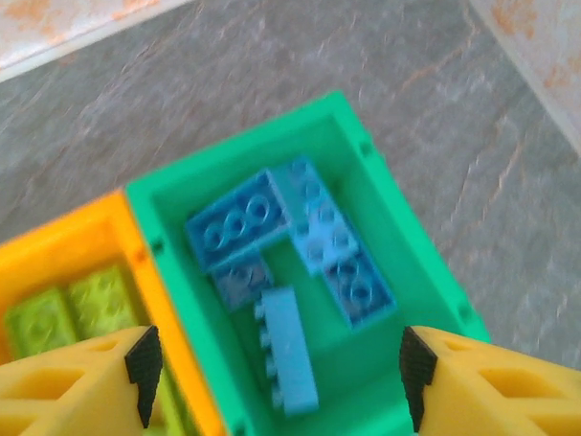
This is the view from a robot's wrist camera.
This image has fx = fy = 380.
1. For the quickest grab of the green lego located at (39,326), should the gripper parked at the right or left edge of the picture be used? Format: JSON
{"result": "left"}
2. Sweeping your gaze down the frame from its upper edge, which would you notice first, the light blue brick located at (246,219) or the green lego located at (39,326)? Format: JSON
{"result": "the light blue brick"}
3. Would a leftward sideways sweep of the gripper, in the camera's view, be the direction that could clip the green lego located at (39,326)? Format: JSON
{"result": "yes"}
